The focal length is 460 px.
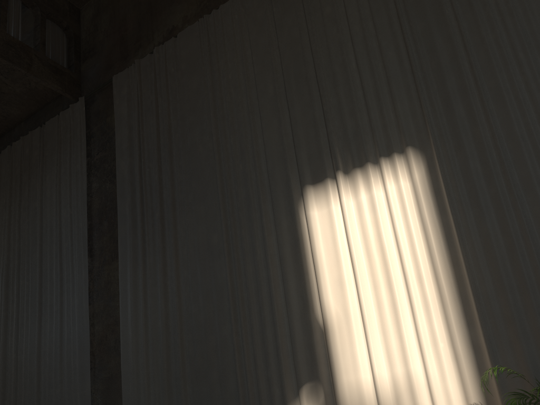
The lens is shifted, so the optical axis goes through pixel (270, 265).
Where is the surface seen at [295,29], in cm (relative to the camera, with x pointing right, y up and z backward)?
(43, 394, -773)

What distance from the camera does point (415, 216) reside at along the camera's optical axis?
611 cm

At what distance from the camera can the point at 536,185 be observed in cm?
537

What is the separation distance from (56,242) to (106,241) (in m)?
1.48

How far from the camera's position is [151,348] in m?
8.21

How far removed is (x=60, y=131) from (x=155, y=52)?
3.24 metres

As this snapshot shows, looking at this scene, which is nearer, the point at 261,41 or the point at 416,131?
the point at 416,131

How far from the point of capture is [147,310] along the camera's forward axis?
27.6 feet

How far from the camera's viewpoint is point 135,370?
8254 mm

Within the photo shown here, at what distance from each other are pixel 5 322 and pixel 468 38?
10.8 meters

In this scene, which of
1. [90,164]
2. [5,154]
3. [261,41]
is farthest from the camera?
[5,154]

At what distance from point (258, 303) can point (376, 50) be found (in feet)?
13.7

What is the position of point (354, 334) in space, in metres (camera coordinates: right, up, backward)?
(1.14, -0.93, -6.22)

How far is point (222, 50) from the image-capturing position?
28.0ft

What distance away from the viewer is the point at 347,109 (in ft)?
22.7

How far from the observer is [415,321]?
229 inches

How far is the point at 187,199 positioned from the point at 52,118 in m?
5.40

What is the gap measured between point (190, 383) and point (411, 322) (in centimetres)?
374

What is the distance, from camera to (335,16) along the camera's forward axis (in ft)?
24.0

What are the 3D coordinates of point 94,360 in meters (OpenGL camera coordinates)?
(-3.48, -1.89, -9.16)

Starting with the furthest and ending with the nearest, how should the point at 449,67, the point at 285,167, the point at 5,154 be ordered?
the point at 5,154, the point at 285,167, the point at 449,67

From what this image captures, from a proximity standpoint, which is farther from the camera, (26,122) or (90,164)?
(26,122)

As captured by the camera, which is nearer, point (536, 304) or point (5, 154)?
point (536, 304)
